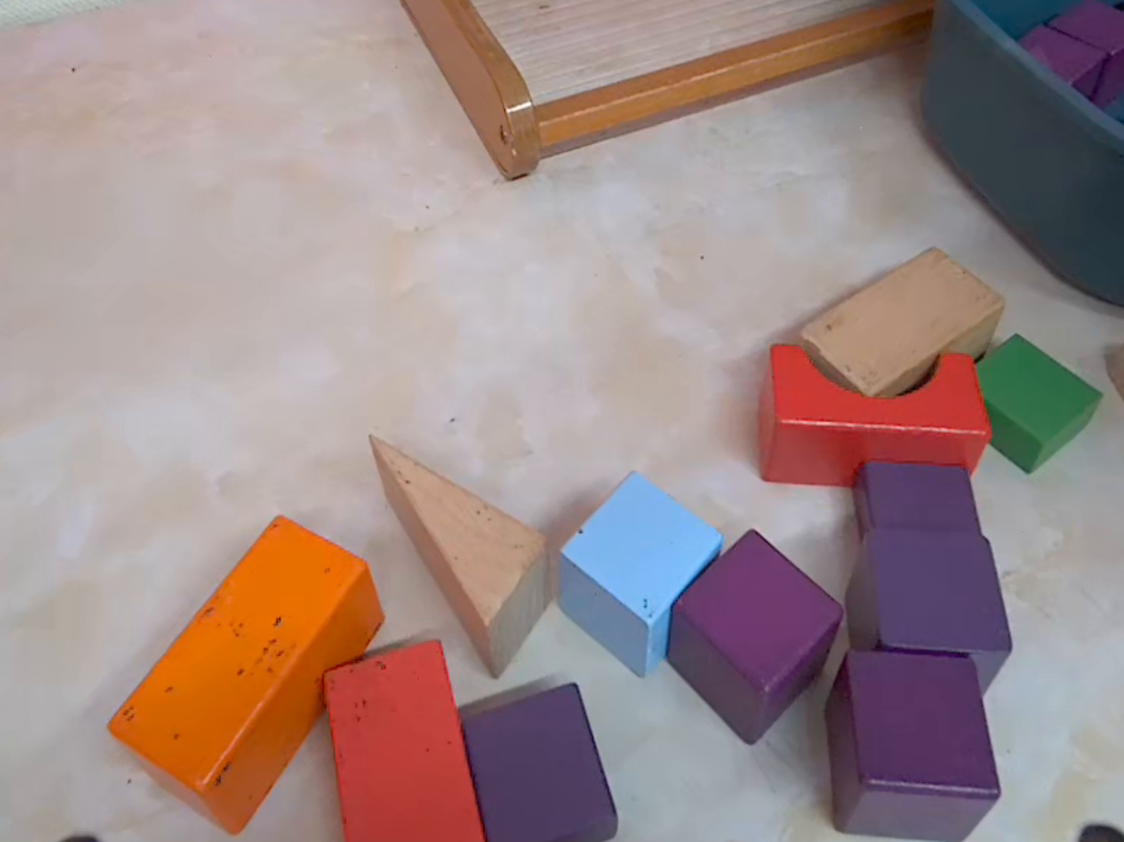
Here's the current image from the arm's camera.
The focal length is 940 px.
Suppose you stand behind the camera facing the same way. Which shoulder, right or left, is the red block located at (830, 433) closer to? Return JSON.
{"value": "right"}

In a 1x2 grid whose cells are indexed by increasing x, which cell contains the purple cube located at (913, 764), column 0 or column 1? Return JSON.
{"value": "column 1"}

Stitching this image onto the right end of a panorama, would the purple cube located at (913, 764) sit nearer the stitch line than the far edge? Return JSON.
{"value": "no"}

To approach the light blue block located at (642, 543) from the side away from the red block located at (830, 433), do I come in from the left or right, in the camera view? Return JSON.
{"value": "left"}

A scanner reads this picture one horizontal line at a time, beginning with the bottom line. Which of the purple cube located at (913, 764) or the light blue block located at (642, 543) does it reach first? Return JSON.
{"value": "the purple cube"}

